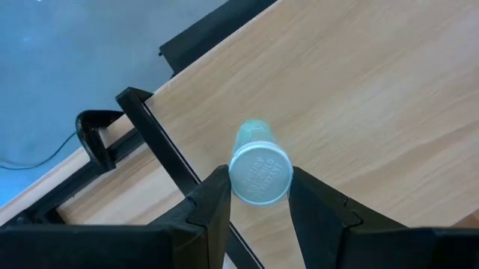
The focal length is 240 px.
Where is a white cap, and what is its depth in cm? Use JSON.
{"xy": [241, 183], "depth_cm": 10.0}
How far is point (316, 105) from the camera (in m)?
0.167
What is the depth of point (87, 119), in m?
0.298
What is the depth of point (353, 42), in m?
0.164
